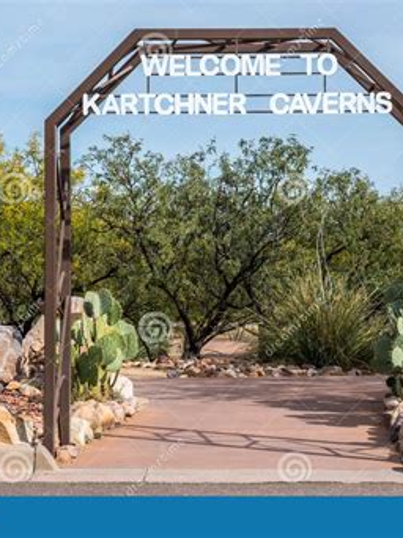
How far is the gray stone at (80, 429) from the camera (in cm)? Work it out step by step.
Edges: (79, 417), (79, 446)
True size ≈ 28.8 cm
Size in pixels = 446 − 417 = 29 px
Focal length ≈ 1110 px
Distance from the camera = focal length × true size ÷ size in pixels = 1110 × 28.8 ÷ 29 = 1102.3 cm
